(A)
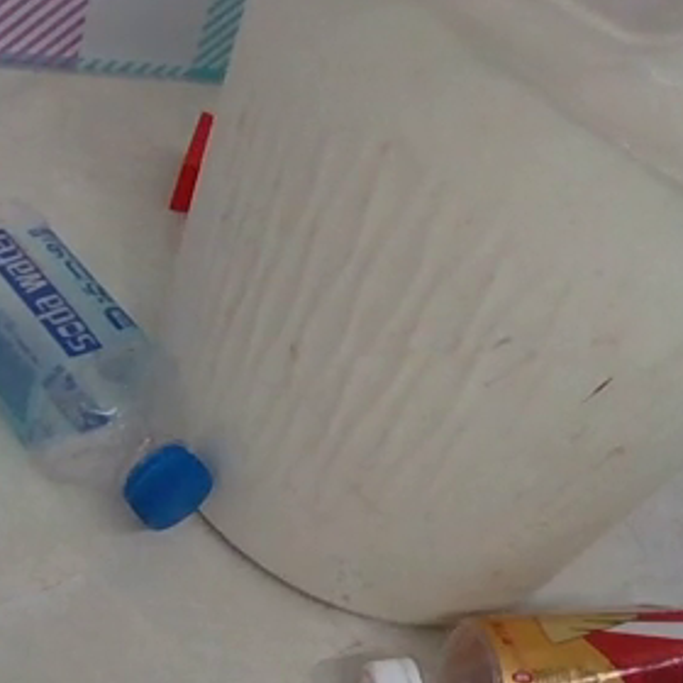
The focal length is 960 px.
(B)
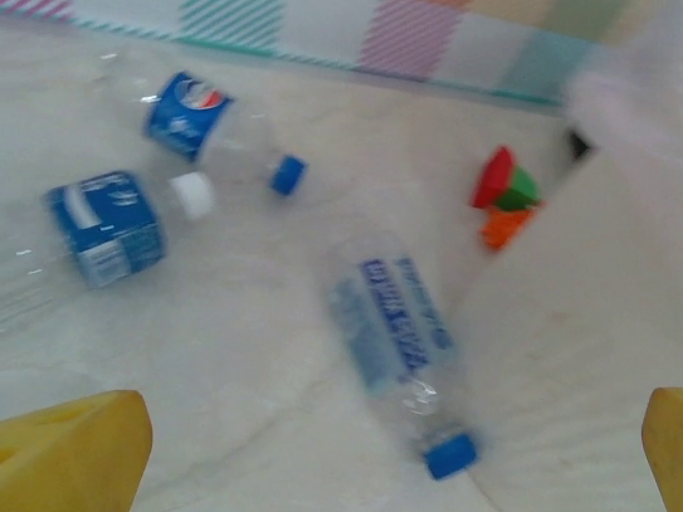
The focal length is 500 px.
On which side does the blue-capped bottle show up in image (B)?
left

